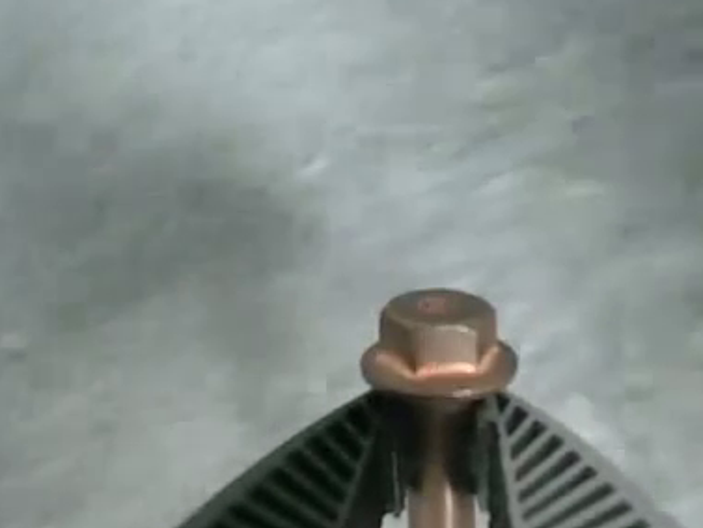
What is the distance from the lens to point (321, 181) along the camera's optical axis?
0.208 m

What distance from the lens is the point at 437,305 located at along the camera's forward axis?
0.116m

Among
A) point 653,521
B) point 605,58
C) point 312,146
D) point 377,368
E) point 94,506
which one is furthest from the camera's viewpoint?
point 94,506

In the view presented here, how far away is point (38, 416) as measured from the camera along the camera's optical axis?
23.6 centimetres

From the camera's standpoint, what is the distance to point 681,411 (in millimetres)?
188

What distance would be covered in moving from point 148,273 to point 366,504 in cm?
12.9

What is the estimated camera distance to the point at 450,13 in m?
0.198

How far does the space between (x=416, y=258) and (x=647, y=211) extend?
0.055m

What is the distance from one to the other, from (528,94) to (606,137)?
0.021 meters

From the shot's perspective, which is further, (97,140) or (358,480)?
(97,140)

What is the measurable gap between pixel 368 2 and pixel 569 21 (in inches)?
1.91

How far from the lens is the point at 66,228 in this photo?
0.231 meters

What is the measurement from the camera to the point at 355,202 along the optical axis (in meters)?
0.205

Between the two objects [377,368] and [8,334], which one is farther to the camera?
[8,334]

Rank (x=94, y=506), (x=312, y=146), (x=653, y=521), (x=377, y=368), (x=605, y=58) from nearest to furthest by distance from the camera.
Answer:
(x=653, y=521), (x=377, y=368), (x=605, y=58), (x=312, y=146), (x=94, y=506)

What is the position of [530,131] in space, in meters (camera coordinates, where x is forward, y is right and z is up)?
(0.194, 0.042, 0.031)

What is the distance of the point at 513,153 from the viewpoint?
0.195m

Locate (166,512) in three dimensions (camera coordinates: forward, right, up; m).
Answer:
(0.227, -0.048, -0.065)

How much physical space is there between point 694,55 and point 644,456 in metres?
0.093

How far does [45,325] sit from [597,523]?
0.179 metres

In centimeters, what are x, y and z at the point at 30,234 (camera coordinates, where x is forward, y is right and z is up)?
(23.4, -8.4, 0.8)

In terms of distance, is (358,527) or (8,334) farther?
(8,334)

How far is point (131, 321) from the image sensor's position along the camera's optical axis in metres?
0.226
